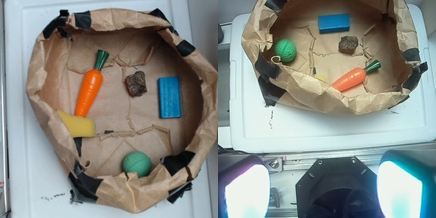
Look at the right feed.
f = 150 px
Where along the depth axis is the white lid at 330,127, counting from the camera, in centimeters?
29.6 cm
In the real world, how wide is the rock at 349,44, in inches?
1.4 in
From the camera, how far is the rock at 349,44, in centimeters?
28.7 cm
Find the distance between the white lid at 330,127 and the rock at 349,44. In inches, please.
6.5 in
